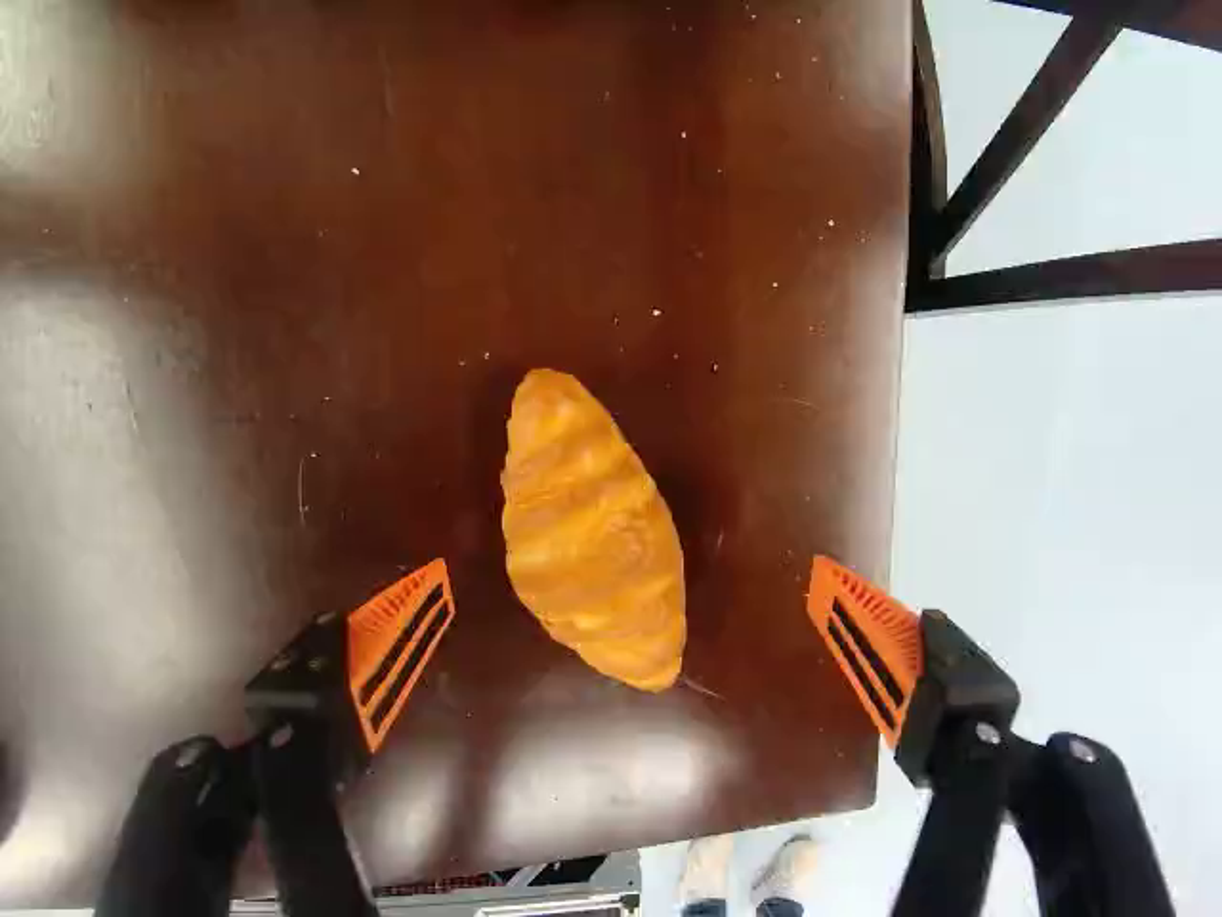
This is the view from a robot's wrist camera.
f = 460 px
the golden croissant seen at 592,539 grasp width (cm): 6.3
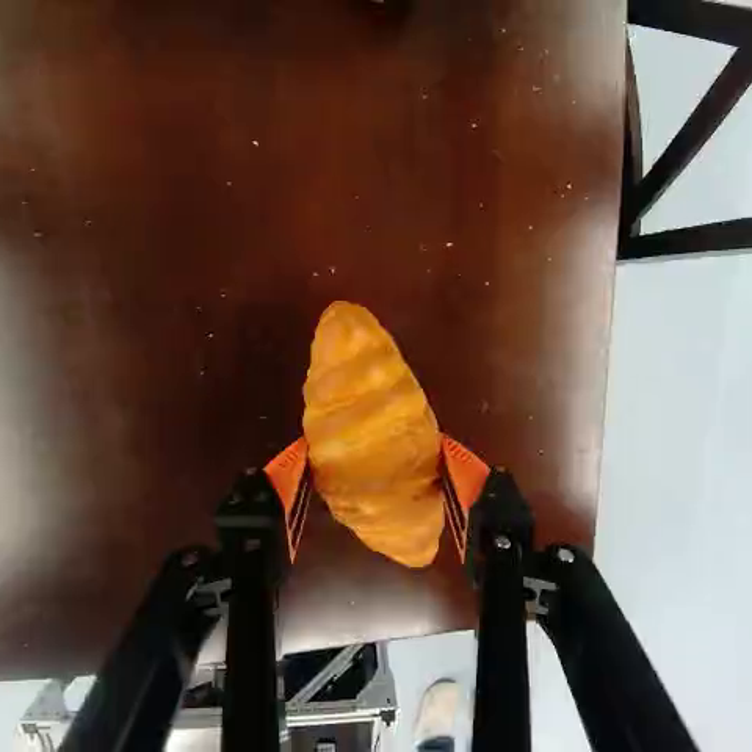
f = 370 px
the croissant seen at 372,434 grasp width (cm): 6.0
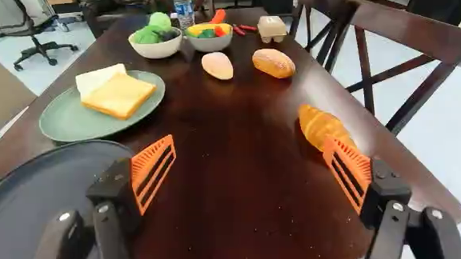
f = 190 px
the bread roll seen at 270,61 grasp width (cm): 6.6
